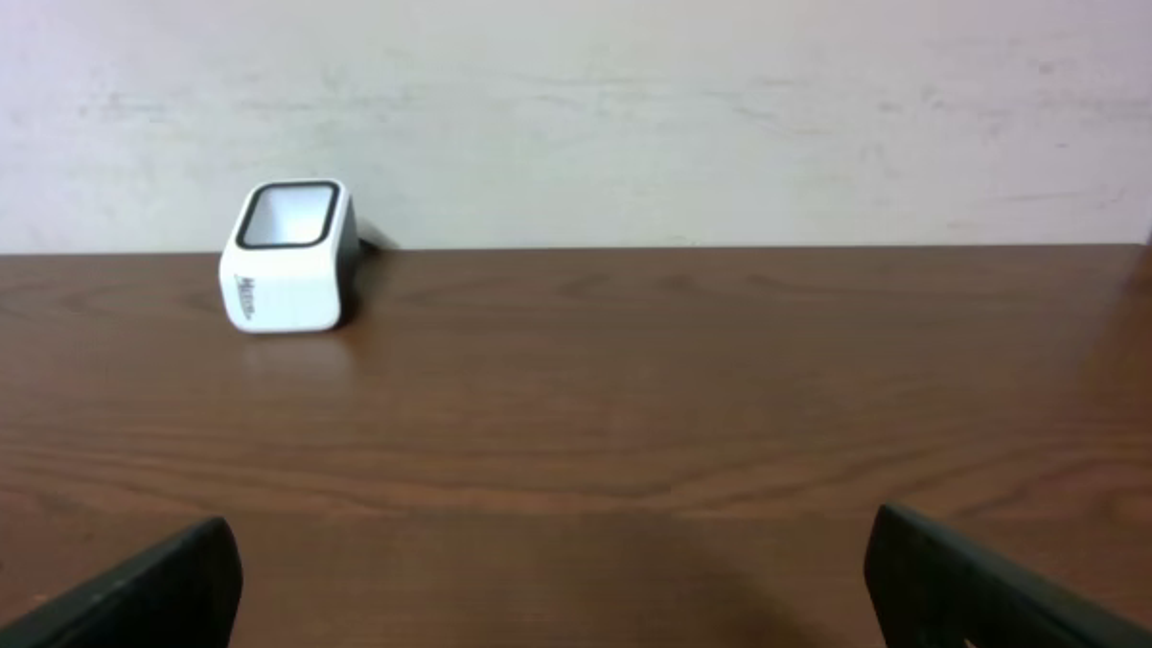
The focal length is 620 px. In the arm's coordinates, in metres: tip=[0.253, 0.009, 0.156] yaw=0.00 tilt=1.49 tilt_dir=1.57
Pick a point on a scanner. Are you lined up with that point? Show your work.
Scanner: pixel (288, 257)
Where the gripper would land if it went straight down: below the image
Offset right in the image: about -0.193 m
Offset up in the image: about 0.360 m
Image right, in the arm's axes = (cos(yaw), sin(yaw)) = (cos(0.00), sin(0.00)) = (1.000, 0.000)
Image up, in the arm's axes = (-sin(yaw), cos(yaw)) = (0.000, 1.000)
Move = offset right * image right + offset up * image up = -0.193 * (1.000, 0.000) + 0.360 * (0.000, 1.000) = (-0.193, 0.360) m
New position = tip + move = (0.253, 0.009) + (-0.193, 0.360) = (0.060, 0.369) m
Distance to move = sqrt((-0.193)^2 + 0.360^2) = 0.408 m
Lined up (within 0.02 m)? 0.408 >= 0.02, so no
